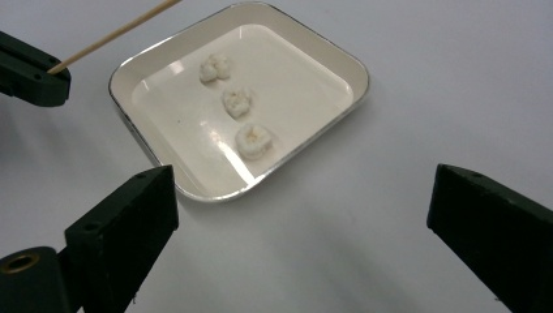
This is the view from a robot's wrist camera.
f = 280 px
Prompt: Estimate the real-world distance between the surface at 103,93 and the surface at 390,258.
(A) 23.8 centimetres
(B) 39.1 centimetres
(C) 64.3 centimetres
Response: A

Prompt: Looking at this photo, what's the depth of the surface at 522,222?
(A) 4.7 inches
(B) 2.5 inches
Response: B

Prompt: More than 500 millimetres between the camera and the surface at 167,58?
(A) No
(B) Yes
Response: A

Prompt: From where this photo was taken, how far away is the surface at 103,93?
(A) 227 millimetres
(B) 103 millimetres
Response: A

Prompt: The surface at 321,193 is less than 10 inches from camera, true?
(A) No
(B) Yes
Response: B

